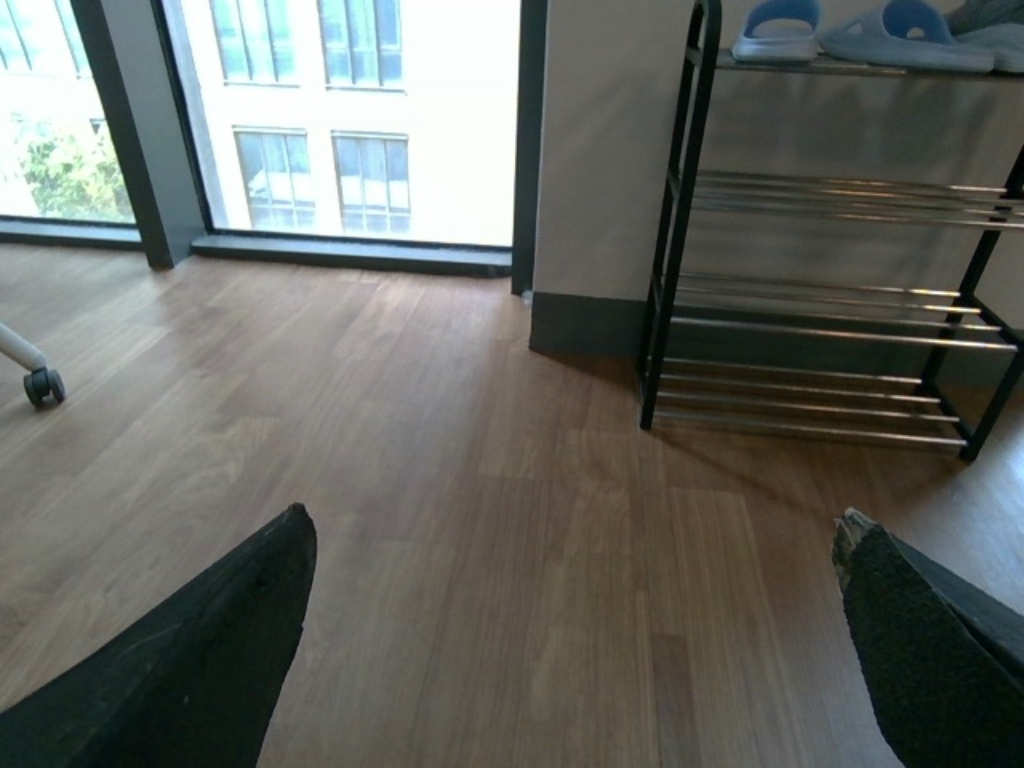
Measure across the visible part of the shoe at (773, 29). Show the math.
Real size ≈ 8.5 cm
Opposite edges: (742, 29), (815, 31)
Apparent size = sqrt((815 - 742)^2 + (31 - 29)^2) = 73 px
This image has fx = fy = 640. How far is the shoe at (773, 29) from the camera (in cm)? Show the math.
Depth = focal length * real size / apparent size = 640 * 8.5 / 73 = 74.5 cm
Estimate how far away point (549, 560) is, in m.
0.739
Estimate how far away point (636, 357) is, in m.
1.157
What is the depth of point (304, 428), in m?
0.949
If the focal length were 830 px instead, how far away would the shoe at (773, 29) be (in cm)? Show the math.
Depth = focal length * real size / apparent size = 830 * 8.5 / 73 = 96.6 cm
